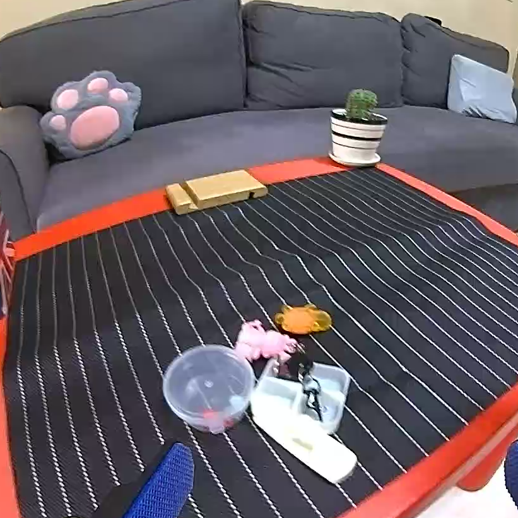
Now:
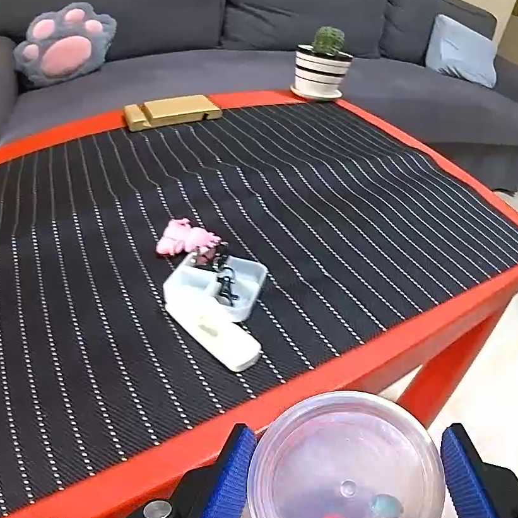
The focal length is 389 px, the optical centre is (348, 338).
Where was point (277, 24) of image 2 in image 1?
[300, 81]
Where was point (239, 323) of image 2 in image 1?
[332, 434]
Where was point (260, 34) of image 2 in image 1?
[284, 93]
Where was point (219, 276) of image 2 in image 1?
[304, 387]
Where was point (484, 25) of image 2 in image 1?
[497, 59]
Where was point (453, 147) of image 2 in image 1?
[487, 191]
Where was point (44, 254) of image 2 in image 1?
[112, 358]
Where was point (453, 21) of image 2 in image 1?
[468, 60]
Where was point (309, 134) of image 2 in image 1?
[359, 209]
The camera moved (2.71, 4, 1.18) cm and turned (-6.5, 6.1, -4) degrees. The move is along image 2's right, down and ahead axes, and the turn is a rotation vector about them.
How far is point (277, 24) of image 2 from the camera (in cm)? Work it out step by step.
Match in image 1: (300, 81)
Lens distortion: too large to triangulate
Depth by eye ≈ 93.6 cm
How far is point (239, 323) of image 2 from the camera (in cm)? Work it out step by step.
Match in image 1: (332, 434)
Lens distortion: small
With the camera's turn undone = (332, 434) rotated by (6.5, -6.1, 4) degrees = (286, 386)
Parallax in y = 386 − 323 = 63 px
Pixels from centre = 386 − 338 = 48 px
Depth = (focal length × move down − pixels from centre × move ahead) ÷ parallax = (389 × 4 − 48 × 1.18) ÷ 63 = (1556 − 56.64) ÷ 63 = 1499.36 ÷ 63 = 23.8 cm
